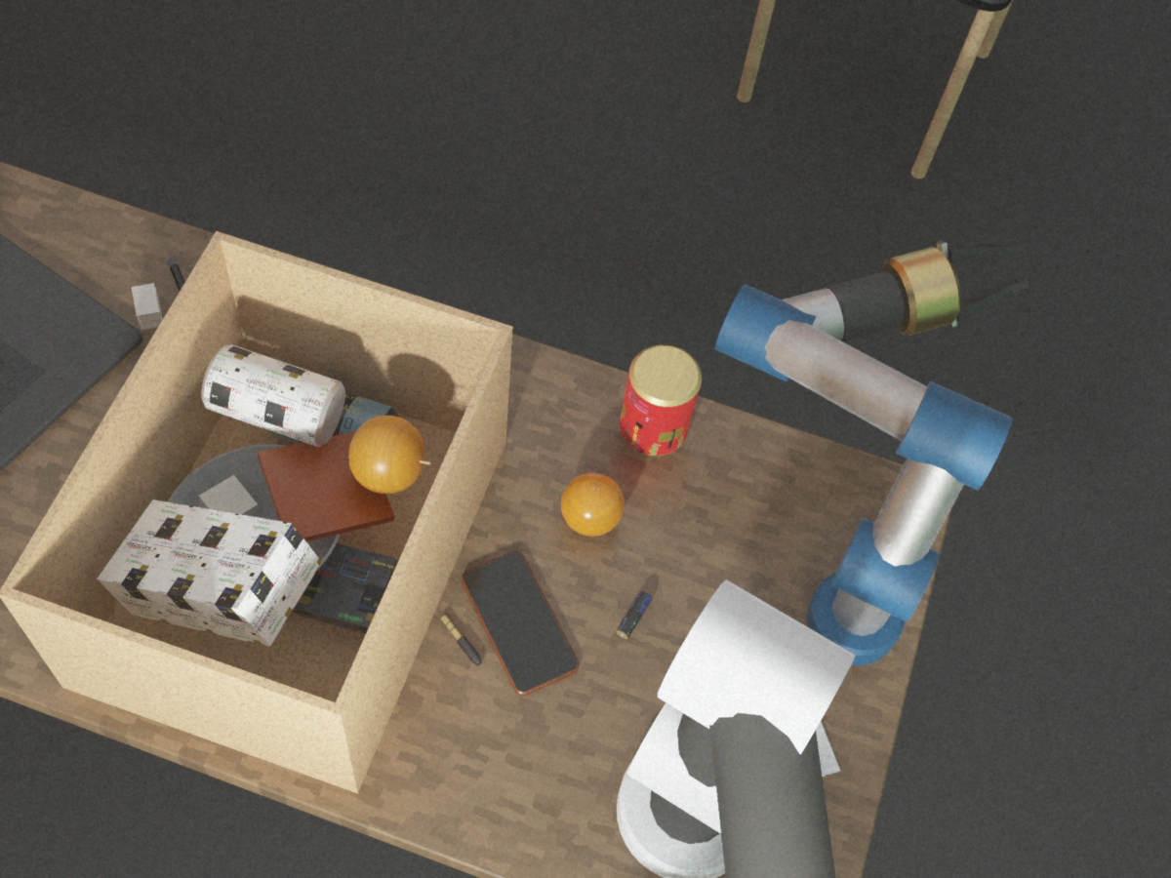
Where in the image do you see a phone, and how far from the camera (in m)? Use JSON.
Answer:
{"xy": [519, 623], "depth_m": 1.407}

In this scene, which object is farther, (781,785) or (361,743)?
(361,743)

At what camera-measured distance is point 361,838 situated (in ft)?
6.818

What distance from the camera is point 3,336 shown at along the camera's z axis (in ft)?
4.991

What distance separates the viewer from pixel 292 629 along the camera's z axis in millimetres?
1391

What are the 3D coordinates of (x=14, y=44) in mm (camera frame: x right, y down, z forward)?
(-1119, -773, 2788)

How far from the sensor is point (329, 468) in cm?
136.6

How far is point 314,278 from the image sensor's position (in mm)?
1353

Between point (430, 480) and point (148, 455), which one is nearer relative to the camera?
point (148, 455)

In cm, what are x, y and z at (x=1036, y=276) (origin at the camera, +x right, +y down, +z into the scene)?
(85.5, -30.8, 269.6)

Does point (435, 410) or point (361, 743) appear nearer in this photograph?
point (361, 743)

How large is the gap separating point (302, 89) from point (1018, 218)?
1420mm

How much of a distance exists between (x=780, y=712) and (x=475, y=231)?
1.787m

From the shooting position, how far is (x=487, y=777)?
133.6 centimetres

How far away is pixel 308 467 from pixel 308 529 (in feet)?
0.226

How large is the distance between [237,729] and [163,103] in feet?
5.913

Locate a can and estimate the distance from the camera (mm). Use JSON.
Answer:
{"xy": [660, 399], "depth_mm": 1429}

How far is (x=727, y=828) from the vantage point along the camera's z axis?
0.989 metres

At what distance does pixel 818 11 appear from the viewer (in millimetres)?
3007
